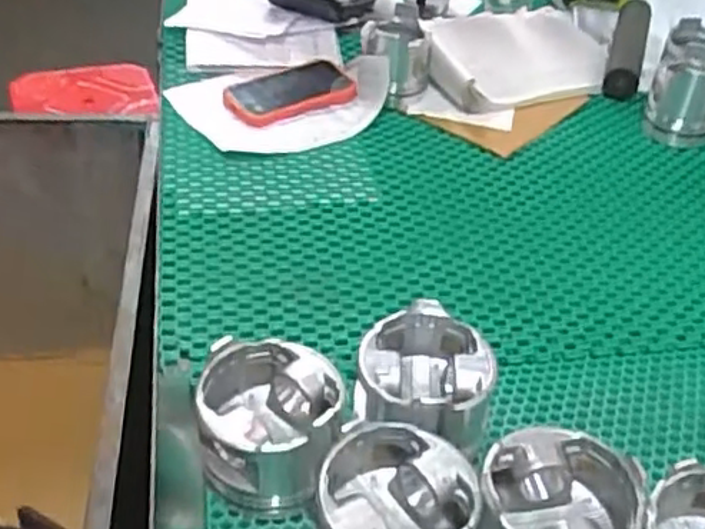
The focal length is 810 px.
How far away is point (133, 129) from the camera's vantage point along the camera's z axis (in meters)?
1.235

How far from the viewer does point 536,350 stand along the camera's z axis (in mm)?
720

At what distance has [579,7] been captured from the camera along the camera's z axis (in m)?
1.273

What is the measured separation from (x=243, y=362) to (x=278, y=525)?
12.0cm

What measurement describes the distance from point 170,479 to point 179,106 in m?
0.570

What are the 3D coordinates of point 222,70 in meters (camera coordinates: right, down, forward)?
(-0.171, -0.255, 1.075)

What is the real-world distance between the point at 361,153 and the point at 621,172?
1.017ft

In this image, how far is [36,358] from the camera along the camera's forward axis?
1520mm

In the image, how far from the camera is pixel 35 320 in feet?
4.914

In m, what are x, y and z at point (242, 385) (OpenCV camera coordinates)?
(-0.083, 0.091, 0.614)

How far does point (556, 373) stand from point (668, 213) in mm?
300

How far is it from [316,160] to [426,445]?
19.00 inches

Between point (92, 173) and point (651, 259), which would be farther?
point (92, 173)

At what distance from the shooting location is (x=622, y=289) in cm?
78.6

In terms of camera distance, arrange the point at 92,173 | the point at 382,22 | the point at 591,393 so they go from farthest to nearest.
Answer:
the point at 92,173, the point at 382,22, the point at 591,393

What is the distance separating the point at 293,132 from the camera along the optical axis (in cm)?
100.4

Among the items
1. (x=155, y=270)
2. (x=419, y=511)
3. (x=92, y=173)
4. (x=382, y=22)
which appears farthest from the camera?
(x=92, y=173)

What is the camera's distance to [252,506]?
576mm

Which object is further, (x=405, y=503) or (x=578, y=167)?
(x=578, y=167)

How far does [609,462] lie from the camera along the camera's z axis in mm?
544

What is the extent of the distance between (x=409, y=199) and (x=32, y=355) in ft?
3.080

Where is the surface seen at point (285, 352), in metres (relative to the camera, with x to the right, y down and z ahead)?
(-0.050, 0.065, 0.604)

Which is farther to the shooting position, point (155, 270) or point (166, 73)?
point (166, 73)
